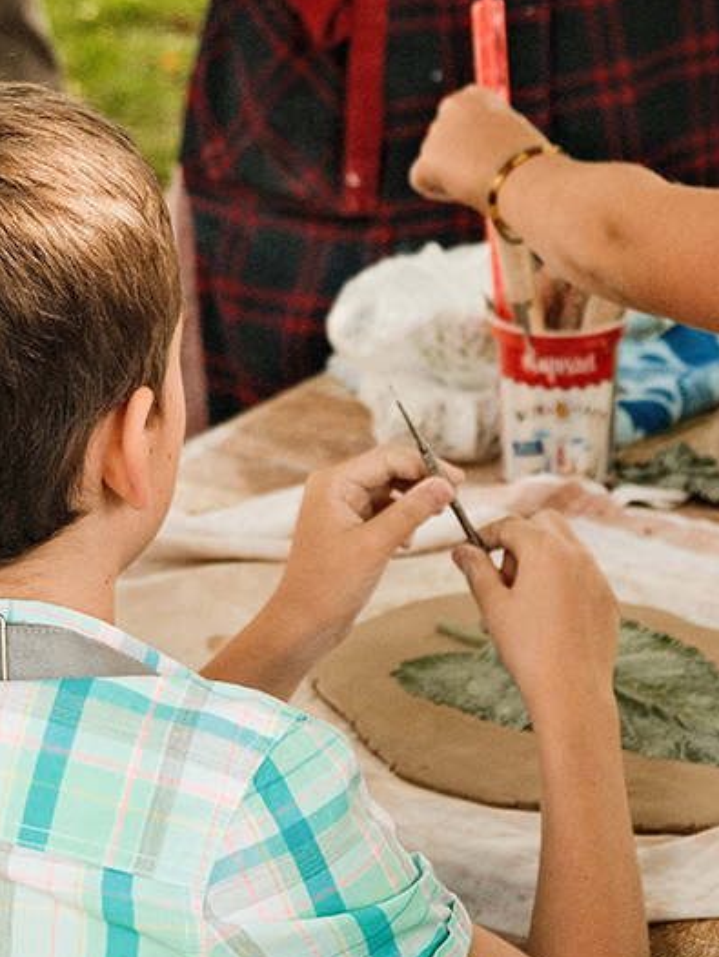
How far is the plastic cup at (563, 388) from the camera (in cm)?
144.8
